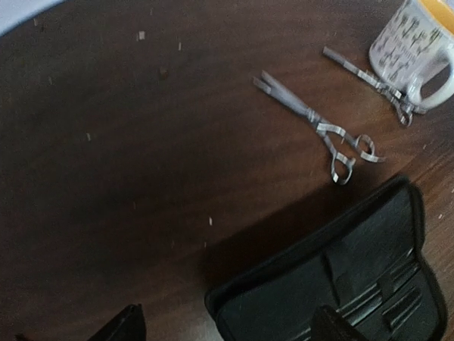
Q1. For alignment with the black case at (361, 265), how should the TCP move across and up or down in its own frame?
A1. 4.6 in right and 2.2 in down

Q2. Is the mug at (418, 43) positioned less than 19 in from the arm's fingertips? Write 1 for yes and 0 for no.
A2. 1

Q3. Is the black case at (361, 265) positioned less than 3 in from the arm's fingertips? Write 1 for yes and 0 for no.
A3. 0

